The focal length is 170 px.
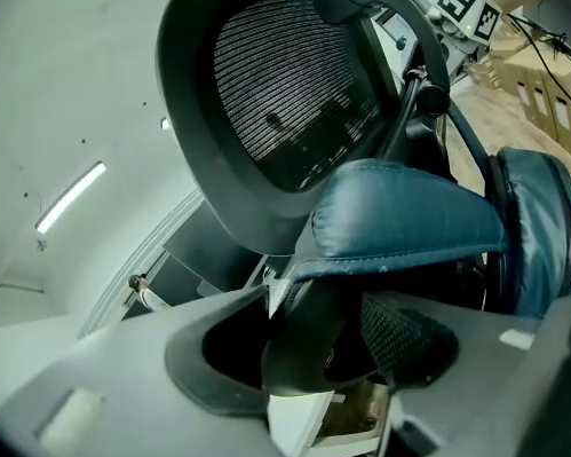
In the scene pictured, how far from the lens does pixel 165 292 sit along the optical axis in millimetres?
777

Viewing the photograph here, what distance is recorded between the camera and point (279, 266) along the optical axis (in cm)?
70.3

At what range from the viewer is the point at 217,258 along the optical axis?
1.852 ft

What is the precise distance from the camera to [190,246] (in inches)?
21.38

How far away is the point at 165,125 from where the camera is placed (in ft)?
6.604

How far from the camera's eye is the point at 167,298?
77.6 cm
